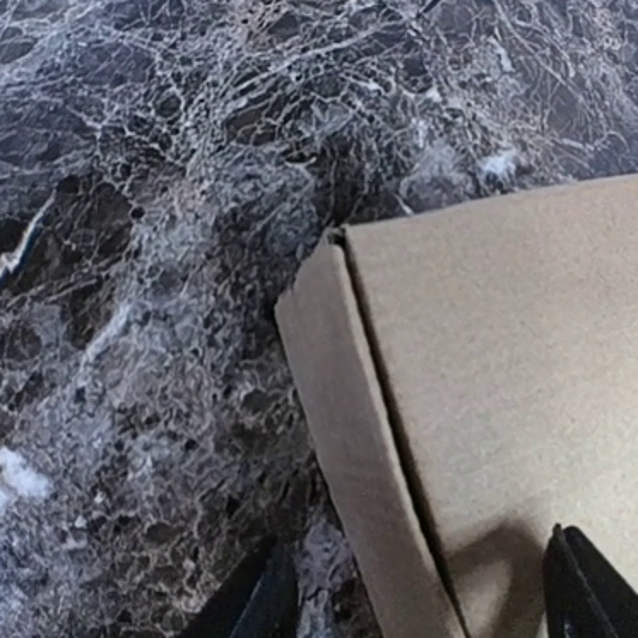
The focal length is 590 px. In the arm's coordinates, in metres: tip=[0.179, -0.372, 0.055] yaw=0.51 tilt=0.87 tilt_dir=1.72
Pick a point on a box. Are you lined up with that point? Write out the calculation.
Box: at (618, 358)
Spot straight below the gripper: (422, 559)
Error right in the image ≈ 0.040 m
Error up in the image ≈ 0.037 m
Image right, in the arm's axes = (cos(yaw), sin(yaw)) = (cos(0.51), sin(0.51)) = (0.873, 0.488)
Image up, in the arm's axes = (-sin(yaw), cos(yaw)) = (-0.488, 0.873)
Move = error right × image right + error up × image up = 0.040 × (0.873, 0.488) + 0.037 × (-0.488, 0.873) = (0.017, 0.052) m
New position = tip + move = (0.179, -0.372) + (0.017, 0.052) = (0.196, -0.320) m
Distance to move = √(0.017² + 0.052²) = 0.055 m
Lined up (within 0.02 m)? 0.055 ≥ 0.02, so no
